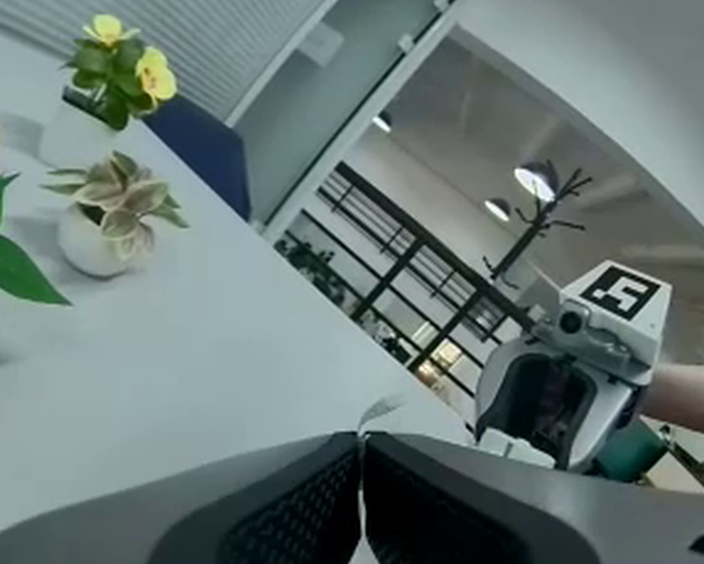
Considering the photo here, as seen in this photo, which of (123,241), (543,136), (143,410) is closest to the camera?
(143,410)

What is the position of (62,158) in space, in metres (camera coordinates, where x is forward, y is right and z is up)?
(0.299, -0.286, 0.117)

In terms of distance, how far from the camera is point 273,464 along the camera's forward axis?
8.6 centimetres

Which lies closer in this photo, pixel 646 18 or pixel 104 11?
pixel 104 11

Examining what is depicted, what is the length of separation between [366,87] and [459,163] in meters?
1.616

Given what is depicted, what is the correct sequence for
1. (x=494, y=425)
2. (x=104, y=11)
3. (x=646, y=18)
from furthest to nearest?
(x=646, y=18), (x=104, y=11), (x=494, y=425)

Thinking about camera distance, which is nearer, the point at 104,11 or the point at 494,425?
the point at 494,425

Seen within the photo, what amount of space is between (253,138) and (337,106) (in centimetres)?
52.9

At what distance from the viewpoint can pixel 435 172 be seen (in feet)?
11.169

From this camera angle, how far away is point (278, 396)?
298 millimetres

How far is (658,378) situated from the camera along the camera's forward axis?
1.012 ft

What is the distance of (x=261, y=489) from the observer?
0.072m

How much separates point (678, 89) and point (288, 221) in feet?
8.540

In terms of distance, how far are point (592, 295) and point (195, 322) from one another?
1.101ft

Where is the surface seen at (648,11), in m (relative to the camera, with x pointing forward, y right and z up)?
(1.602, 1.891, 1.685)

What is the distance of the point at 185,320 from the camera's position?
29.1 centimetres

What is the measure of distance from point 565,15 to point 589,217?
1.940 m

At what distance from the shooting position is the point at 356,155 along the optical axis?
350.2cm

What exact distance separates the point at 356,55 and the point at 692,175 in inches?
86.42

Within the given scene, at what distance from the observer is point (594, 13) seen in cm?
174.3

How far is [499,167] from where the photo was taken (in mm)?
3207

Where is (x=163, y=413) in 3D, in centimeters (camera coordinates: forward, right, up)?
(20.3, -11.1, -7.9)

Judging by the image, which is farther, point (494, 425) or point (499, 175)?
point (499, 175)
